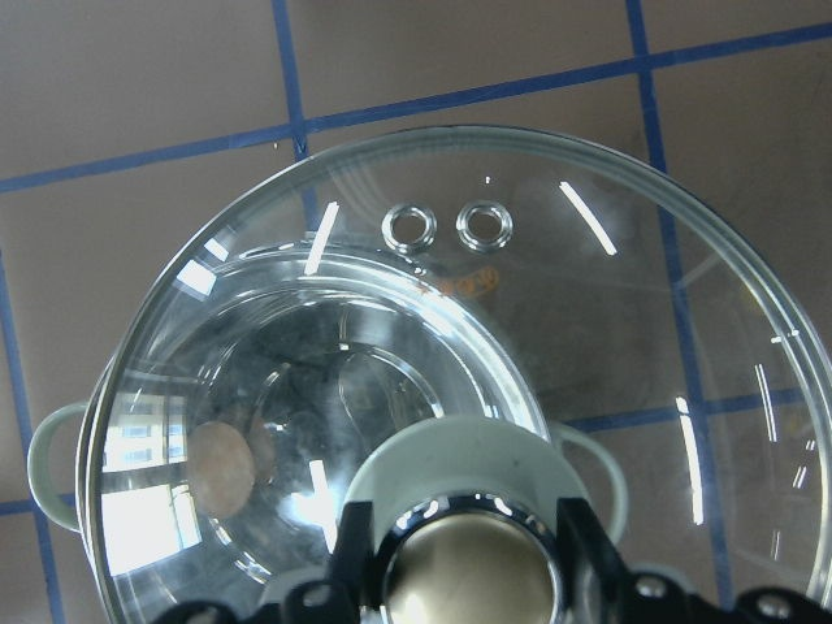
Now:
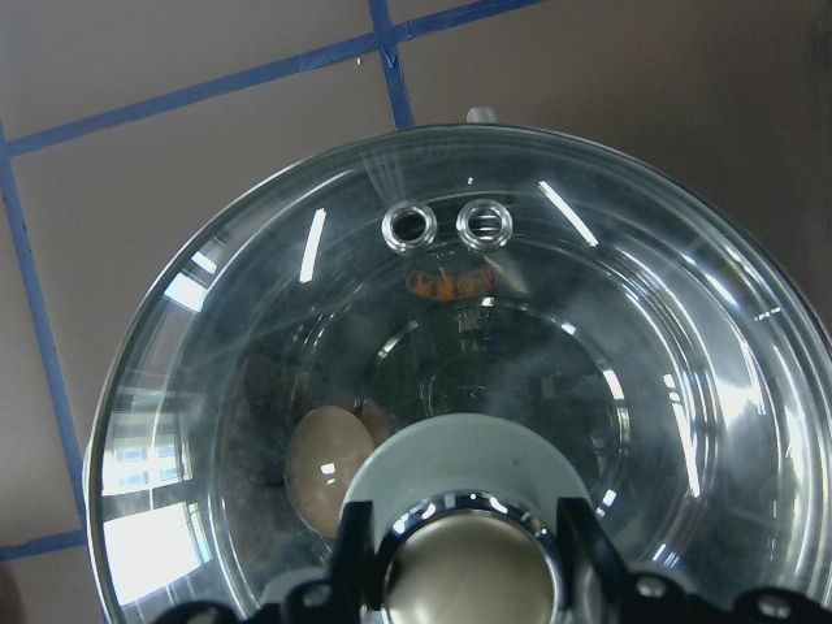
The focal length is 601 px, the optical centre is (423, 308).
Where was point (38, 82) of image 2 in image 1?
[19, 137]
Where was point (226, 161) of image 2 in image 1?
[166, 215]
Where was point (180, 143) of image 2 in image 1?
[130, 197]
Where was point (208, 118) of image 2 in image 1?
[154, 179]
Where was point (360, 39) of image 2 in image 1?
[278, 128]
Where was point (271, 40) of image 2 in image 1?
[208, 122]
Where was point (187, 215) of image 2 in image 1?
[132, 254]
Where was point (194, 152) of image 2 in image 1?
[141, 205]
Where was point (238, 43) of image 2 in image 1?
[182, 121]
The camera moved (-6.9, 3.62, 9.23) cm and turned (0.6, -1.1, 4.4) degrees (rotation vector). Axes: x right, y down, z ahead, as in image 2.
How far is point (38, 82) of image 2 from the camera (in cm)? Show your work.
Same point in image 1: (19, 137)
Lens distortion: small
Corrected for the turn = (19, 137) rotated by (-0.6, 1.1, -4.4) degrees = (25, 176)
Parallax in y = 176 − 82 = 94 px
Pixels from centre = 176 − 308 = -132 px
Depth = (focal length × move down − pixels from centre × move ahead) / parallax = (601 × 3.62 − (-132) × 9.23) / 94 = (2175.62 − (-1218.36)) / 94 = 3393.98 / 94 = 36.1 cm
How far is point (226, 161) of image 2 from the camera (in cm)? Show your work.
Same point in image 1: (166, 215)
Lens distortion: small
Corrected for the turn = (166, 215) rotated by (-0.6, 1.1, -4.4) degrees = (174, 241)
Parallax in y = 241 − 161 = 80 px
Pixels from centre = 241 − 308 = -67 px
Depth = (focal length × move down − pixels from centre × move ahead) / parallax = (601 × 3.62 − (-67) × 9.23) / 80 = (2175.62 − (-618.41)) / 80 = 2794.03 / 80 = 34.9 cm
